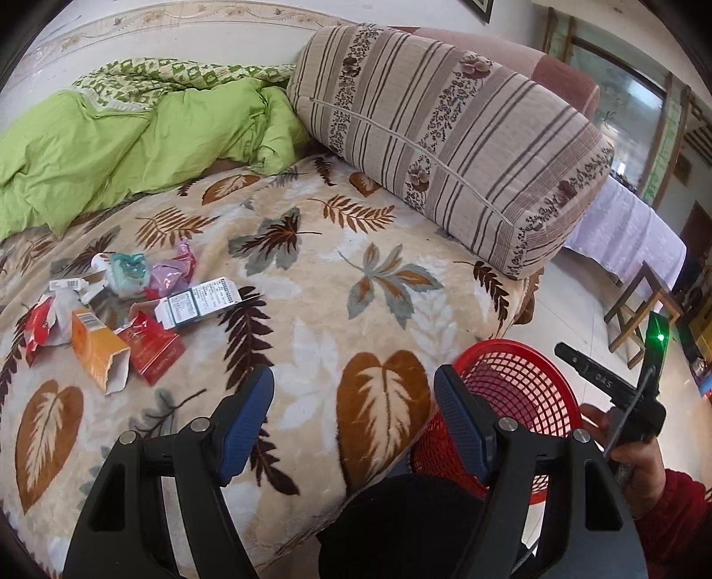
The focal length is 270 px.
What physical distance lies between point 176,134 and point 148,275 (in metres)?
0.43

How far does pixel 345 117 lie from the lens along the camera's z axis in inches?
21.31

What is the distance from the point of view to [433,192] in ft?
1.57

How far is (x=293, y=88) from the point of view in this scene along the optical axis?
0.57 metres

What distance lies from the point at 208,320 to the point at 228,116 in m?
0.54

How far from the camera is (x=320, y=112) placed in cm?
57.2

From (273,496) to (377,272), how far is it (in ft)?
0.99

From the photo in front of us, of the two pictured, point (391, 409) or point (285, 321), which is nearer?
point (391, 409)

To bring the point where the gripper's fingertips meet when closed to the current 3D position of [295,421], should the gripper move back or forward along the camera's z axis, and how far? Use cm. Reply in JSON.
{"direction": "forward", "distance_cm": 8.0}

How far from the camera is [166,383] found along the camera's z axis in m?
0.20

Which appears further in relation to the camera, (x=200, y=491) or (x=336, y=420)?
(x=336, y=420)

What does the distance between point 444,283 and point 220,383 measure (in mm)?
319

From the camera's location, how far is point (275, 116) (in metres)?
0.57

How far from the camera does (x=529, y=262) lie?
1.238 ft

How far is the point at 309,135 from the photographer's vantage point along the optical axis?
67.9 cm

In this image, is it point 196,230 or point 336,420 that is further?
point 196,230

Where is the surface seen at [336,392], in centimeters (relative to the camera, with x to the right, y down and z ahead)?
(-1.7, 8.7, 23.8)

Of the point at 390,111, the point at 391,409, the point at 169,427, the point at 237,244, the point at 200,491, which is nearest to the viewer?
the point at 200,491

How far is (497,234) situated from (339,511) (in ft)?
1.41

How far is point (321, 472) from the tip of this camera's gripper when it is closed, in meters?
0.13

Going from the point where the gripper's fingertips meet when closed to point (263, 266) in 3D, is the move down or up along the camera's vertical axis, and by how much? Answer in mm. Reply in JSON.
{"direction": "up", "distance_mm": 74}

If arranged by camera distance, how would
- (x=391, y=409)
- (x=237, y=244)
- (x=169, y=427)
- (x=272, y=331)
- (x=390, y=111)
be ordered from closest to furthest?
(x=169, y=427) < (x=391, y=409) < (x=272, y=331) < (x=237, y=244) < (x=390, y=111)

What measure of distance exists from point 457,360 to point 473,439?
0.762 feet

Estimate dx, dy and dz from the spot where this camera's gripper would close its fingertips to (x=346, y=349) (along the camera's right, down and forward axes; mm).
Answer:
(-8, 19, 142)

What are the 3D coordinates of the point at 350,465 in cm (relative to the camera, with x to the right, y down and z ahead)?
(-0.3, 14.5, 20.3)

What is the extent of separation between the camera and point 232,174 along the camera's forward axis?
575mm

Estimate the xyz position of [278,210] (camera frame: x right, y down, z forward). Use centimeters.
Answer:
(-13.8, -15.6, 46.7)
